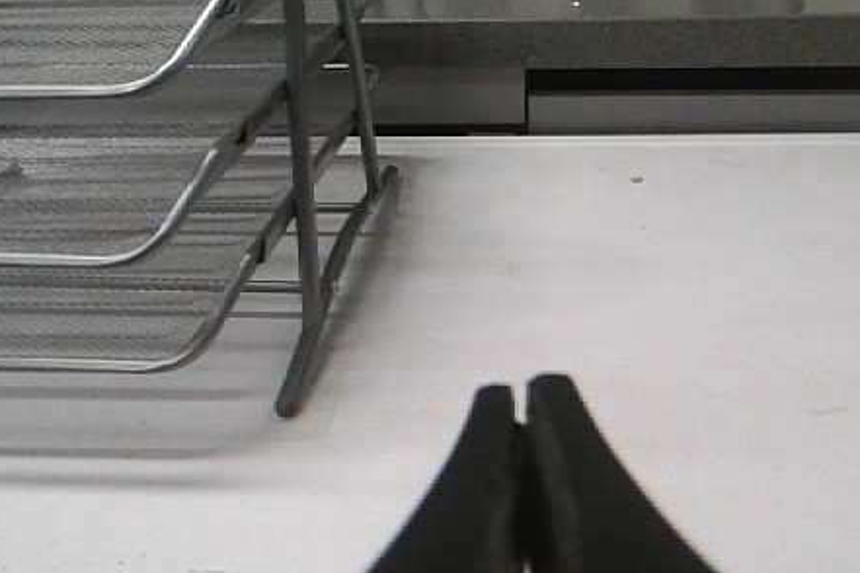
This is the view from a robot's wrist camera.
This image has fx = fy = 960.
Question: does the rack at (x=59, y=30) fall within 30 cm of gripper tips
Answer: No.

